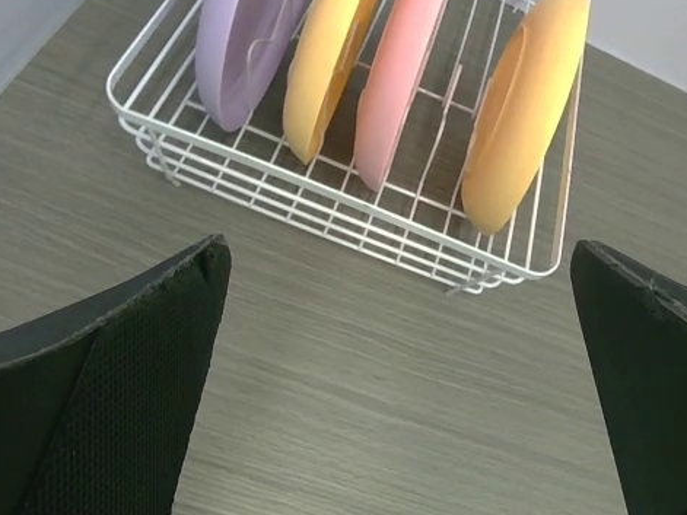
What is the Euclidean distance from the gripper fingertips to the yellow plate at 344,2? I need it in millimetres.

My estimate: 215 millimetres.

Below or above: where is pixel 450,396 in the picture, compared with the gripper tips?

In the picture, pixel 450,396 is below the gripper tips.

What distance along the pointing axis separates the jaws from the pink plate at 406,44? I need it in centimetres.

19.3 centimetres along the approach axis.

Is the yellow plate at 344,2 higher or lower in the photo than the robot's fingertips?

The yellow plate at 344,2 is higher in the photo.

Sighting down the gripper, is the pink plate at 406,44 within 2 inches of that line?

No

